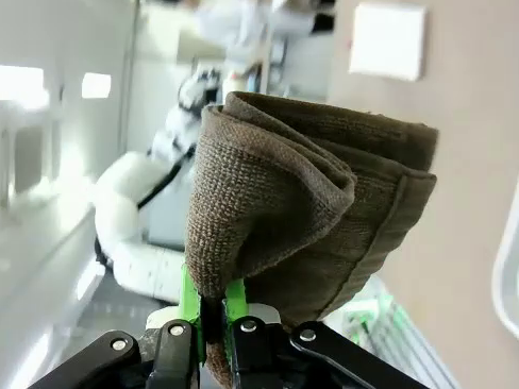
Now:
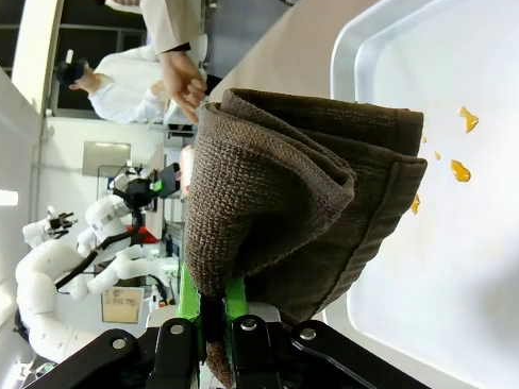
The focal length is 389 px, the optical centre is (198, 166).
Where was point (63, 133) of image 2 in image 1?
[158, 20]
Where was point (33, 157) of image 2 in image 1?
[126, 45]
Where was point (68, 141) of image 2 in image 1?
[163, 29]
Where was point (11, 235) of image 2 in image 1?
[101, 126]
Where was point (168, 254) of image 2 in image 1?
hidden
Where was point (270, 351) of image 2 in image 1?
on the gripper
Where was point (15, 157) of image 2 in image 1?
[107, 47]
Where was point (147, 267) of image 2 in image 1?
hidden
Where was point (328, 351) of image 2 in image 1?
on the gripper
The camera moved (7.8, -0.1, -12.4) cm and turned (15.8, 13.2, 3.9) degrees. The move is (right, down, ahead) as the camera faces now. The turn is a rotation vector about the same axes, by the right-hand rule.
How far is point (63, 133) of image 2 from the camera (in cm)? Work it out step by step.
Same point in image 1: (158, 20)
Lens distortion: too large to triangulate
Depth ≈ 549.4 cm
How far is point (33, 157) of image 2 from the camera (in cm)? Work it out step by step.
Same point in image 1: (126, 45)
Lens distortion: too large to triangulate
Depth ≈ 536.7 cm
